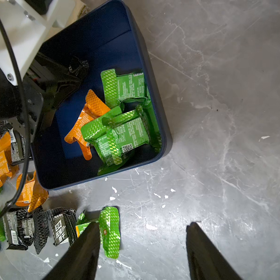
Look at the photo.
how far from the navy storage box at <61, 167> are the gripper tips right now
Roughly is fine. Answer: approximately 21 centimeters
